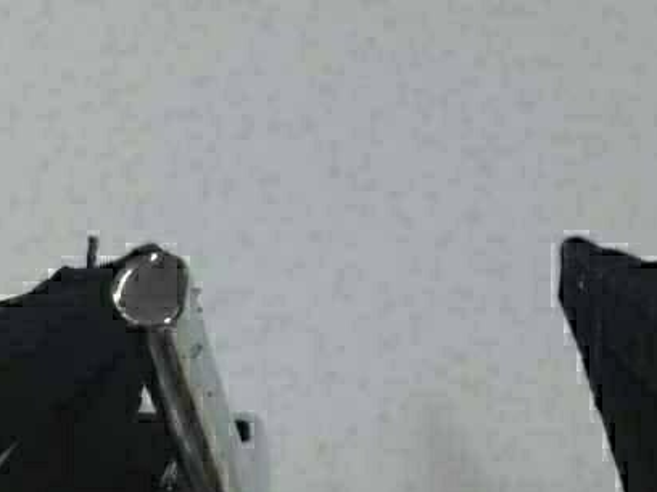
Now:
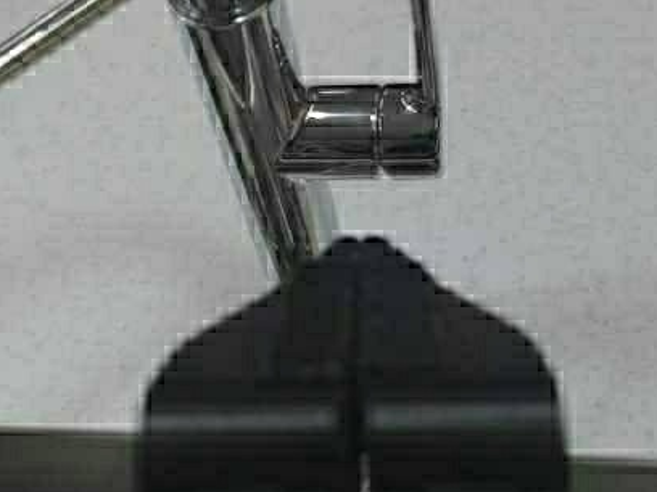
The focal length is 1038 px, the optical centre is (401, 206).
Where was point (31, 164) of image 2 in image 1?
out of view
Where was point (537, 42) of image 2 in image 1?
[439, 64]
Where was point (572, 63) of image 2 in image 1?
[490, 104]
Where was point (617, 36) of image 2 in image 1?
[557, 61]
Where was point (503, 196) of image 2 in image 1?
[375, 335]
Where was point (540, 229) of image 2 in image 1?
[429, 397]
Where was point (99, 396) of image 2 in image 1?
out of view
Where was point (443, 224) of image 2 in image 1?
[280, 380]
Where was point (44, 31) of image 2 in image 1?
out of view
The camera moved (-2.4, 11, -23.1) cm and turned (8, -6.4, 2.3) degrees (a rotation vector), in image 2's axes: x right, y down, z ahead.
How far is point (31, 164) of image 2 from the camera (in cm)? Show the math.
In image 1: out of view, so can't triangulate
Estimated depth ~ 67.8 cm
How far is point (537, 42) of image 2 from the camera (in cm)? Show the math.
In image 1: (439, 64)
Lens distortion: small
Without the rotation = (439, 64) rotated by (-8, 6.4, -2.3) degrees = (552, 205)
Shift in y = 205 - 42 = 163 px
Pixels from centre = 205 - 206 = -1 px
Depth = (focal length * move down - pixels from centre * move ahead) / shift = (1038 * 11 - (-1) * (-23.1)) / 163 = (11418 - 23.1) / 163 = 11394.9 / 163 = 69.9 cm
